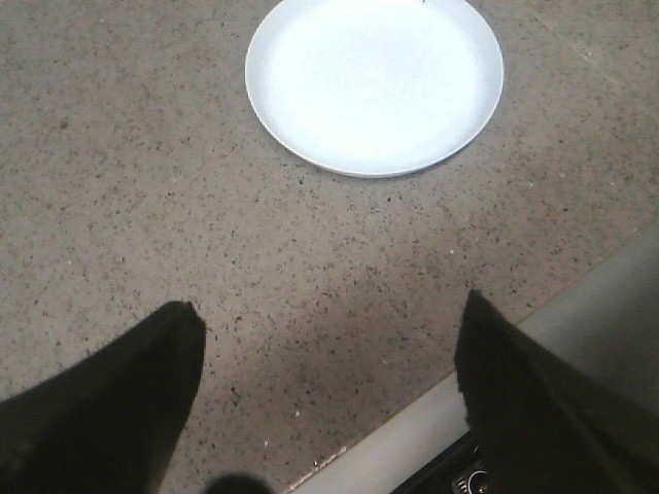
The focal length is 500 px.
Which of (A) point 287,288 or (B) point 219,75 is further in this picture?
(B) point 219,75

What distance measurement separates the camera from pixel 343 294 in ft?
1.03

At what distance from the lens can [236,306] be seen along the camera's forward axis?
312 millimetres

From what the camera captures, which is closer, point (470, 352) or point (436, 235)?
point (470, 352)

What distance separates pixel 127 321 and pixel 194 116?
0.502 ft

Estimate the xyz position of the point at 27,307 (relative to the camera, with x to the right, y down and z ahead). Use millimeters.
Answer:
(-188, 52, 316)

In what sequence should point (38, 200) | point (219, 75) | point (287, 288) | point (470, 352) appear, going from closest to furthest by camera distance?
point (470, 352) < point (287, 288) < point (38, 200) < point (219, 75)

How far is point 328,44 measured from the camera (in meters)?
0.39

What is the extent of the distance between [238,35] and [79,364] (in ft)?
1.20

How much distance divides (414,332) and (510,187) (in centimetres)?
12.0

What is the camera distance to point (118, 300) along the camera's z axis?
0.32m

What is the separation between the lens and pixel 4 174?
1.171ft

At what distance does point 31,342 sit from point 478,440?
0.29 meters

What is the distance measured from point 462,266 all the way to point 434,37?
0.18 m

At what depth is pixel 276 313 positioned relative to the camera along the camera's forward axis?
0.31m

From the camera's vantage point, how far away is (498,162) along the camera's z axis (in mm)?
347

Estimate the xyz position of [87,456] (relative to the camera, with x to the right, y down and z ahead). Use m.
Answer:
(-0.035, 0.034, 0.074)

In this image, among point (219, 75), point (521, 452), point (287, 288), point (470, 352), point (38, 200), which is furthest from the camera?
point (219, 75)

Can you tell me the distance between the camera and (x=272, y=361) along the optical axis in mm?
298

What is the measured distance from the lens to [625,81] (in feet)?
1.22

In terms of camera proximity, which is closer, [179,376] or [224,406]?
[179,376]

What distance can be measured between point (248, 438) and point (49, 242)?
183mm

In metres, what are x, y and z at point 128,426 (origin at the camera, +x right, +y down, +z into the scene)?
(-0.034, 0.034, 0.085)
